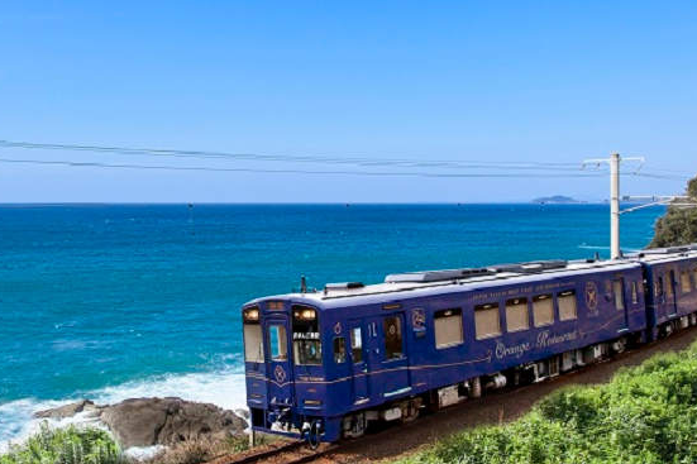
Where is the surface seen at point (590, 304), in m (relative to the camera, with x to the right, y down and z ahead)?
(6.94, 2.07, 21.93)

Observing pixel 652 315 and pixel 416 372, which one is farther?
pixel 652 315

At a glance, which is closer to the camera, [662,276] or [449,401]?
[449,401]

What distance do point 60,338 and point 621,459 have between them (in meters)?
43.9

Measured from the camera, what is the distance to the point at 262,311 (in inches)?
619

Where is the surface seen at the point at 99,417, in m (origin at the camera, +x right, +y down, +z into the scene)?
(-9.52, 7.10, 29.51)

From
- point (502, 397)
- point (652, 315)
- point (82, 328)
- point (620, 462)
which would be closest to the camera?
point (620, 462)

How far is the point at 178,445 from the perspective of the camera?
62.0 ft

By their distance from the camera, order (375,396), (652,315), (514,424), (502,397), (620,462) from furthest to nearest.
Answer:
(652,315), (502,397), (375,396), (514,424), (620,462)

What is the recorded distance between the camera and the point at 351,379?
48.7ft

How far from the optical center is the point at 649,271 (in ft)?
83.0

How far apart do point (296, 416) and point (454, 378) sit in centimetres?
382

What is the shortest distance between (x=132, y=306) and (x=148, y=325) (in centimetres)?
897

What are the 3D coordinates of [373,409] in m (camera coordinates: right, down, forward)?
(0.52, 3.64, 15.80)

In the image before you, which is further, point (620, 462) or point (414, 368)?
point (414, 368)

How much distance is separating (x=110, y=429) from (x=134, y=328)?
2424 cm

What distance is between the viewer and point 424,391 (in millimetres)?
16300

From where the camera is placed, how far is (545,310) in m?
20.0

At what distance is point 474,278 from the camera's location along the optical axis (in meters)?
18.8

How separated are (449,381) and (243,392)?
57.4ft

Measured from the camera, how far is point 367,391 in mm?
15190

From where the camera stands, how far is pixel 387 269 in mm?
80036

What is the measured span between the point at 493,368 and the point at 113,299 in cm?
5150
